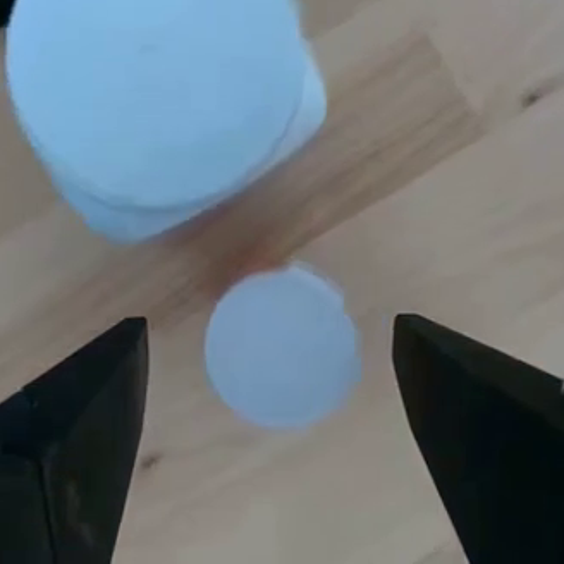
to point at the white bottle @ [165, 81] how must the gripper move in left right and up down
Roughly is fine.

Relative to where the gripper currently aims, the white bottle @ [165, 81] lies 2 centimetres to the left and 5 centimetres up.

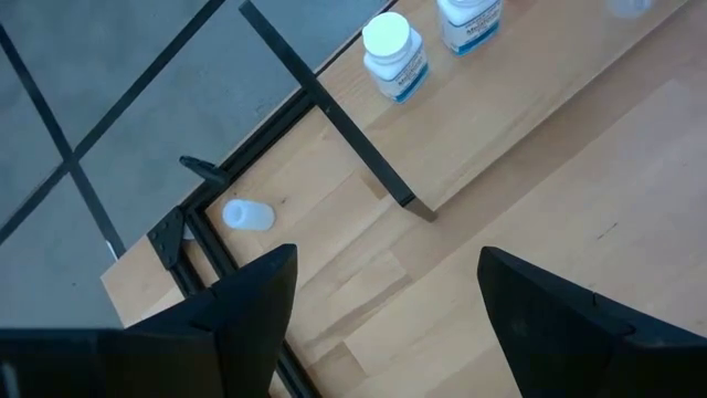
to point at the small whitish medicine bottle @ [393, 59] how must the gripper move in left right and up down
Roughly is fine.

Relative to where the gripper currently aims, the small whitish medicine bottle @ [393, 59] lies 2 centimetres to the right and 7 centimetres up.

